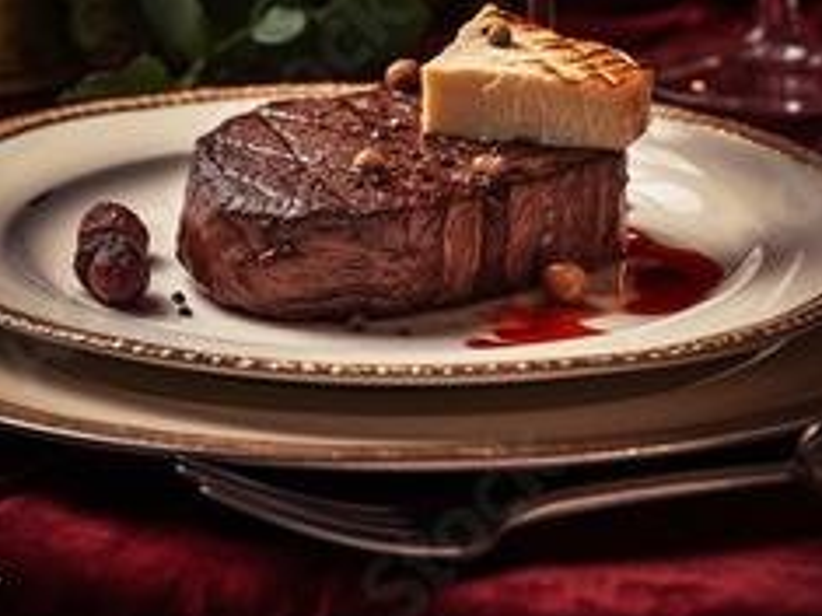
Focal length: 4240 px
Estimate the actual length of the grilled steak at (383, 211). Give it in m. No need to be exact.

approx. 0.12 metres

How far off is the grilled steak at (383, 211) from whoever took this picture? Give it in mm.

approx. 1102 millimetres

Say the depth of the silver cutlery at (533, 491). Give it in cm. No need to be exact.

approx. 106 centimetres

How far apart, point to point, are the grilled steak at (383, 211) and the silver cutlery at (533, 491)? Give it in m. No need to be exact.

approx. 0.09 metres

